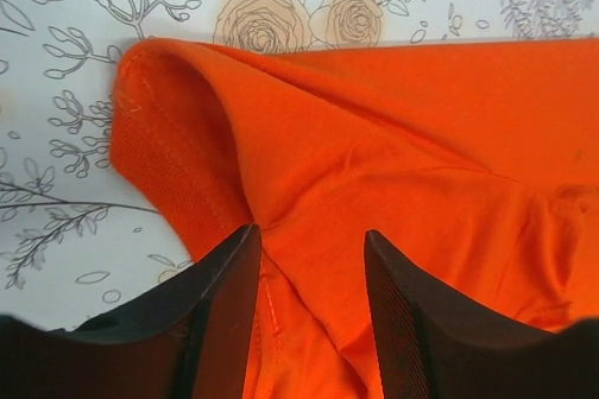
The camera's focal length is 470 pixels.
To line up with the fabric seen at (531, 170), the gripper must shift right.
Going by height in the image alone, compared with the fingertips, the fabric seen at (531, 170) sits higher.
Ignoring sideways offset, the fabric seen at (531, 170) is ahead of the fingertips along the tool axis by 9 cm.
